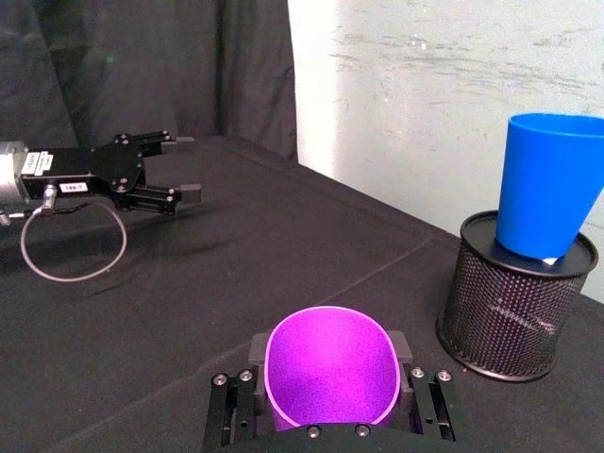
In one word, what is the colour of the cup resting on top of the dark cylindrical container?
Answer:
Blue
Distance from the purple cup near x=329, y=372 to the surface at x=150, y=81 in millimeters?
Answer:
743 mm
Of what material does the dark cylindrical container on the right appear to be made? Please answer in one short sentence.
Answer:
The container appears to be made of metal mesh.
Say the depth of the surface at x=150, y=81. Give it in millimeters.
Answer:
739 mm
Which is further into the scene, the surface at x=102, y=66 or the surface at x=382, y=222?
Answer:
the surface at x=102, y=66
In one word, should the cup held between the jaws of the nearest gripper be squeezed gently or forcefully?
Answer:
Gently
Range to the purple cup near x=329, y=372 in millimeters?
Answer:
169 mm
